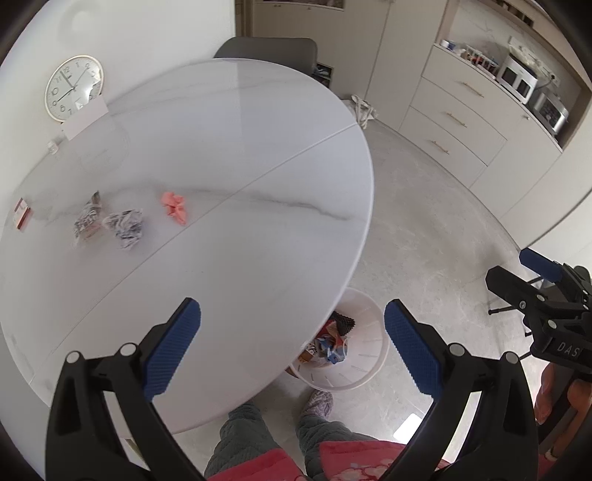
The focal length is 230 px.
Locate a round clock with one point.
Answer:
(72, 87)

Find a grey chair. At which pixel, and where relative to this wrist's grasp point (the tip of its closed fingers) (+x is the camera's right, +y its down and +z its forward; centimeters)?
(270, 52), offset (-8.5, -80.8, 56.2)

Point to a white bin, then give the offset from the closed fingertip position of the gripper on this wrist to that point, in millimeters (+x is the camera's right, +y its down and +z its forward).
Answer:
[365,355], offset (195, 269, 400)

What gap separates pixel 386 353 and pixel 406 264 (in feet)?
2.699

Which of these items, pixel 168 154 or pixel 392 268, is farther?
pixel 392 268

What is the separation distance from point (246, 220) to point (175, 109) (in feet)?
1.451

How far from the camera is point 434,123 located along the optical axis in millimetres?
1346

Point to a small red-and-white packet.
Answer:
[22, 215]

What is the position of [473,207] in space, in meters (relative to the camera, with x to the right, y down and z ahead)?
(1.471, -0.273, 1.398)

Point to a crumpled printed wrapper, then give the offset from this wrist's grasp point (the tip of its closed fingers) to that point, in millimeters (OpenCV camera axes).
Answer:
(126,226), offset (-247, -57, 145)

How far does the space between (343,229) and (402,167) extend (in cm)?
148.0

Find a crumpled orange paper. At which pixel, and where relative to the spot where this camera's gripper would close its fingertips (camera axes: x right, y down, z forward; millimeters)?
[175,207], offset (-183, -88, 194)

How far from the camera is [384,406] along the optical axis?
2.632 feet

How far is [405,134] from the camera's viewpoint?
162.1cm

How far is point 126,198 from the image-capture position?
0.346m

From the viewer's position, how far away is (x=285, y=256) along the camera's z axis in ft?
1.032

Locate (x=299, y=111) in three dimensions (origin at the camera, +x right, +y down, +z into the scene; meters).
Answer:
(0.018, -0.315, 0.488)

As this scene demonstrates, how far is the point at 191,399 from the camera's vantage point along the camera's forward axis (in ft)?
0.706

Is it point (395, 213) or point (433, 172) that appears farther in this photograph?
point (433, 172)

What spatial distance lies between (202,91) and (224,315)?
63.3 centimetres

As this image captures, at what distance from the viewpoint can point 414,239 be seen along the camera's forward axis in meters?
1.224

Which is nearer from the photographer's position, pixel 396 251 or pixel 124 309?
pixel 124 309

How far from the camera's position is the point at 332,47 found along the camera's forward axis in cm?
146.0
